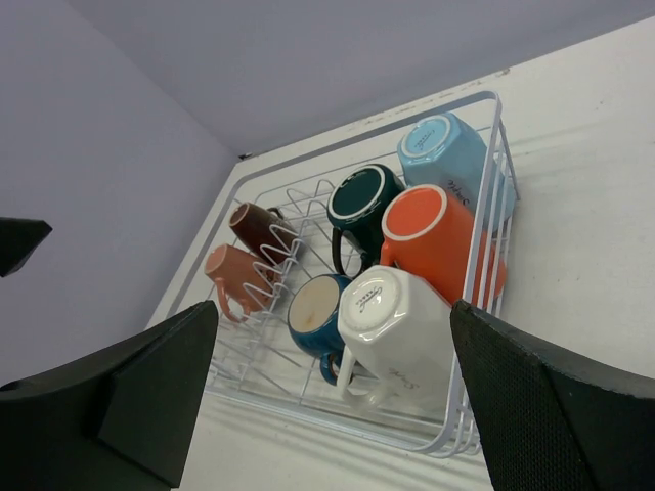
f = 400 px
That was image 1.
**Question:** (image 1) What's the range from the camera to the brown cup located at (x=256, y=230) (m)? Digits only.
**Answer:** 0.543

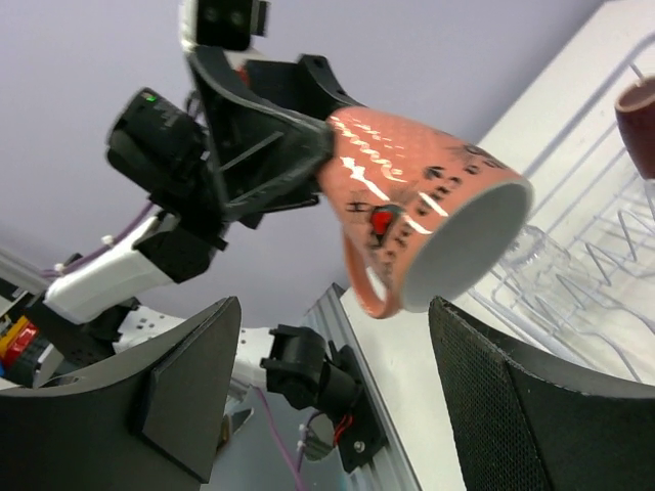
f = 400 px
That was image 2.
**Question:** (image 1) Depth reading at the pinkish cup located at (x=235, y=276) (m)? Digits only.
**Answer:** 0.513

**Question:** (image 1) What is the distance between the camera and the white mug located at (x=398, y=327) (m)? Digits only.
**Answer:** 0.256

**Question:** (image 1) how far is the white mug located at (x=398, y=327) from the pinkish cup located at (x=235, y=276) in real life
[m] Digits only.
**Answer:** 0.308

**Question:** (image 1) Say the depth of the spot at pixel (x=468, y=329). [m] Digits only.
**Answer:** 0.134

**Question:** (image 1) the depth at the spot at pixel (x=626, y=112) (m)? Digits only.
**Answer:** 0.390

